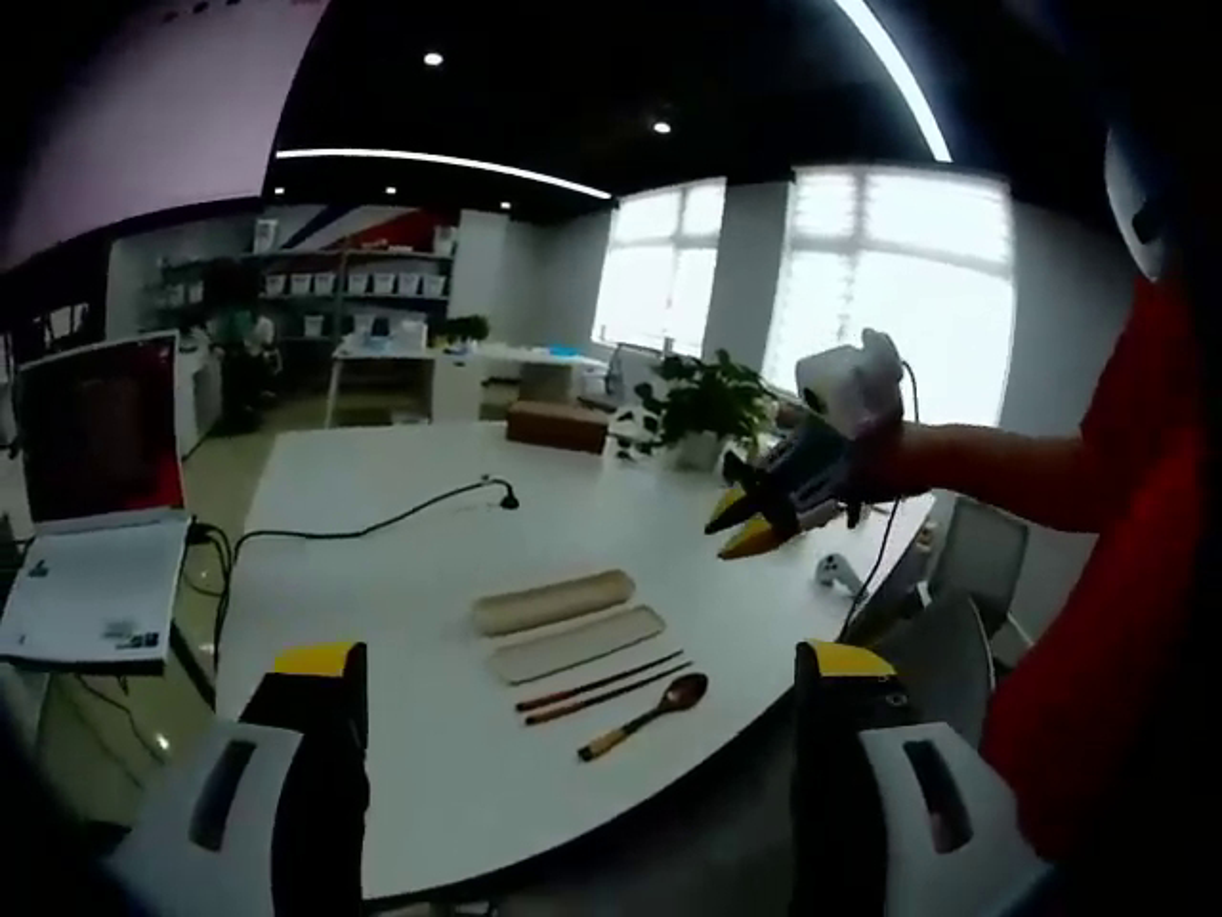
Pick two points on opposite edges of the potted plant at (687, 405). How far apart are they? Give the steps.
Actual size: about 39.1 cm
Opposite edges: (639, 398), (766, 418)
Size in the image = sqrt((766 - 639)^2 + (418 - 398)^2) = 129 px
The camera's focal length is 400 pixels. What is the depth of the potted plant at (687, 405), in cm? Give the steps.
Distance from the camera = focal length * actual size / size in the image = 400 * 39.1 / 129 = 121.2 cm
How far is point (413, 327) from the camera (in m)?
3.12
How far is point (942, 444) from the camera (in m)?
0.23
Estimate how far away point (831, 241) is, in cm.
221.0
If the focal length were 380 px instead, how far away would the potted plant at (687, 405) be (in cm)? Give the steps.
Distance from the camera = focal length * actual size / size in the image = 380 * 39.1 / 129 = 115.2 cm
